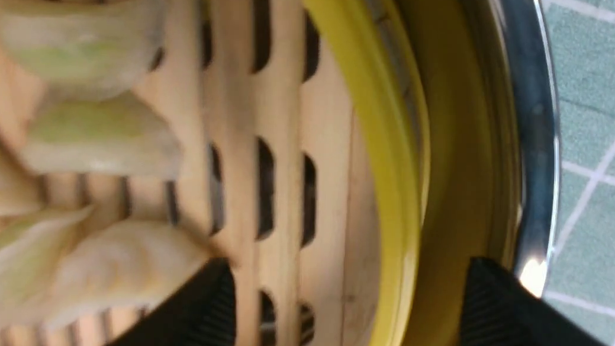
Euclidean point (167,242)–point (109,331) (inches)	1.6
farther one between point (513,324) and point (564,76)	point (564,76)
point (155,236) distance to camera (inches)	6.1
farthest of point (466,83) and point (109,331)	point (109,331)
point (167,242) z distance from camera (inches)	6.1
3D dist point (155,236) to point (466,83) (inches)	3.7
